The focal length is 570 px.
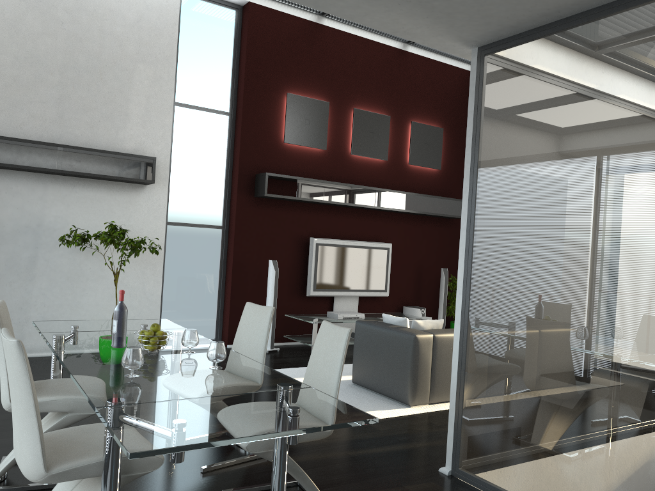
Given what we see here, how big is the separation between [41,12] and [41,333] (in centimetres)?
417

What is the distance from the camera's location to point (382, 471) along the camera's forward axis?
3.56 m

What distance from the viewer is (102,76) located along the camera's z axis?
642cm

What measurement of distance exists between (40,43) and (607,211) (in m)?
5.87

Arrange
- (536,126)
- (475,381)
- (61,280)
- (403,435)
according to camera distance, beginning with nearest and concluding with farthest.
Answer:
1. (536,126)
2. (475,381)
3. (403,435)
4. (61,280)

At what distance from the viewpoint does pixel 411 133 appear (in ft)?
29.0

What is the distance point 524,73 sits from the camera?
10.7 ft

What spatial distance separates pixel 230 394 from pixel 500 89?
7.75 ft

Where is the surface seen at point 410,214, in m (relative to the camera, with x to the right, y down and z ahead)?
(1.31, -0.49, 8.96)

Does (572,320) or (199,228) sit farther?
(199,228)

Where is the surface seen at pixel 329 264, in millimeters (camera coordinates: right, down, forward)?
(31, 264, 7934)

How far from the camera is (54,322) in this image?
13.0ft

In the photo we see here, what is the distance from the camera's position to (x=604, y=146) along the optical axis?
2.84 meters

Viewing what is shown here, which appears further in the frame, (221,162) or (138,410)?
(221,162)

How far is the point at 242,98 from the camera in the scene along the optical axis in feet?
24.2

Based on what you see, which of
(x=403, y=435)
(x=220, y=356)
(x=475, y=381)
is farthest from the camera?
(x=403, y=435)

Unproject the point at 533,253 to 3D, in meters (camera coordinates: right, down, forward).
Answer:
(1.15, 0.04, 3.15)

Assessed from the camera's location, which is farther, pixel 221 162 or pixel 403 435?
pixel 221 162

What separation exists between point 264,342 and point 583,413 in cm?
191

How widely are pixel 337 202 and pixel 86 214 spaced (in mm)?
3206

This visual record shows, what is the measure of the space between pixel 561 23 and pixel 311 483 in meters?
2.79

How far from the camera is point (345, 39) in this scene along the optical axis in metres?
8.18

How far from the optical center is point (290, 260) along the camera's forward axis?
7.82 meters
